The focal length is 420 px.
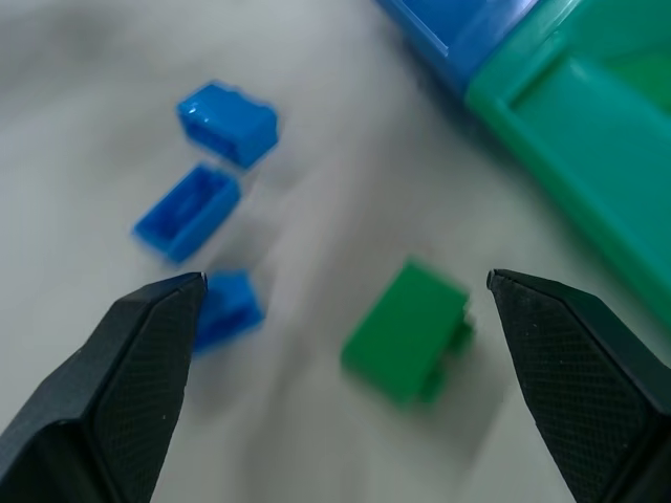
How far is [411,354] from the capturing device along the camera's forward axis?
0.323ft

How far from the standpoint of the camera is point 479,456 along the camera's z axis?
0.318 feet

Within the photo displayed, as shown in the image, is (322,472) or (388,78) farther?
(388,78)

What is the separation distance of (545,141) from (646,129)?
2.2 cm

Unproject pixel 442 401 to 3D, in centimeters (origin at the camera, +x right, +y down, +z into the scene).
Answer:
(2.9, 3.9, 10.5)

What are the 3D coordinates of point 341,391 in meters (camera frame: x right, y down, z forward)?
(0.003, 0.037, 0.109)

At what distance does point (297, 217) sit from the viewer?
0.144 m

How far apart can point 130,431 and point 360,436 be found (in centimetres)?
5.8

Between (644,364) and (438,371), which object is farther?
(438,371)

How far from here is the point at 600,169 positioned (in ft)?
0.329

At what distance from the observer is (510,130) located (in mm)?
119

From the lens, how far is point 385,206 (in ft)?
0.472

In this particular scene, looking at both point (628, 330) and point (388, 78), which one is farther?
point (388, 78)

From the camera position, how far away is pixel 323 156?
16.0 centimetres

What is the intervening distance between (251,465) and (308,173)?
9.9 centimetres

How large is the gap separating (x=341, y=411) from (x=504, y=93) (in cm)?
10.0

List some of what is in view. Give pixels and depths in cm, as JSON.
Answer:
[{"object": "green block", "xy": [408, 330], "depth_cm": 10.1}]

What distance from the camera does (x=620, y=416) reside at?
2.31 inches
